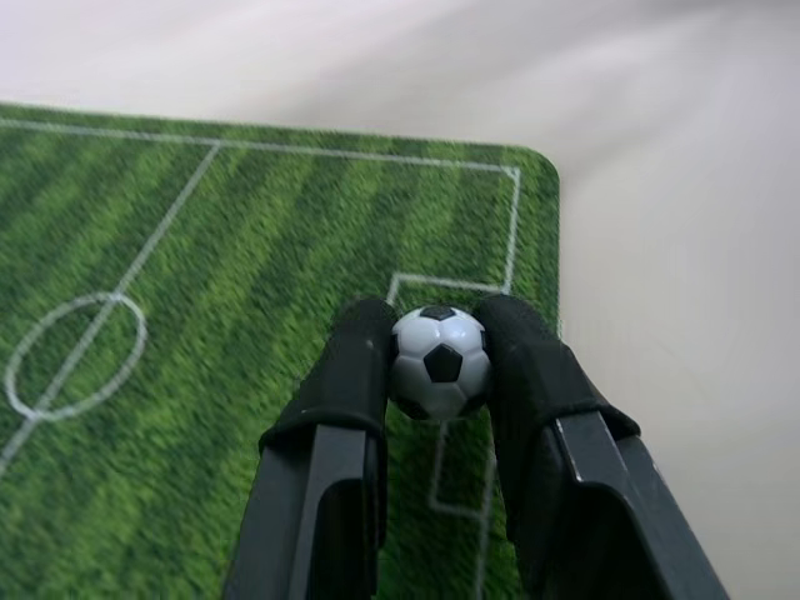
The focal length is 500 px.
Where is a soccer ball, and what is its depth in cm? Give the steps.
Position in the image: (436, 361)
Edges: (440, 306), (440, 419)
Size in pixels = 419 - 306 = 113 px
Actual size ~ 2.0 cm
Distance = focal length * actual size / size in pixels = 500 * 2.0 / 113 = 8.8 cm
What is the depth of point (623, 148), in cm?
16.4
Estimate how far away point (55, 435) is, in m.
0.119
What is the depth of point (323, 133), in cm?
18.5
